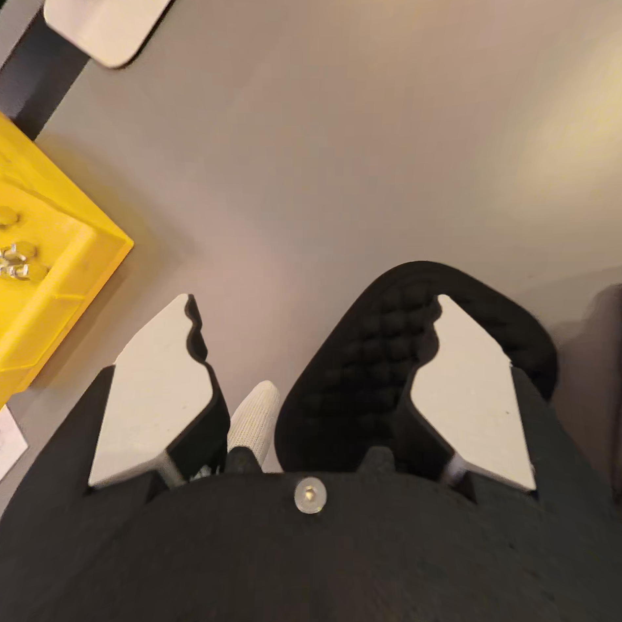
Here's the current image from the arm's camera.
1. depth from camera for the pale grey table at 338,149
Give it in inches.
Close to 8.4in.
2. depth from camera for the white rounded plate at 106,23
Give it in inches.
Close to 10.9in.
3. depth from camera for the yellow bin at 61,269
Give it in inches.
Close to 8.4in.
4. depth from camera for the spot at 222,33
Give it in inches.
Close to 9.6in.
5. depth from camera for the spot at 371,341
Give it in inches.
Close to 6.9in.
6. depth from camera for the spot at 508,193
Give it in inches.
Close to 6.9in.
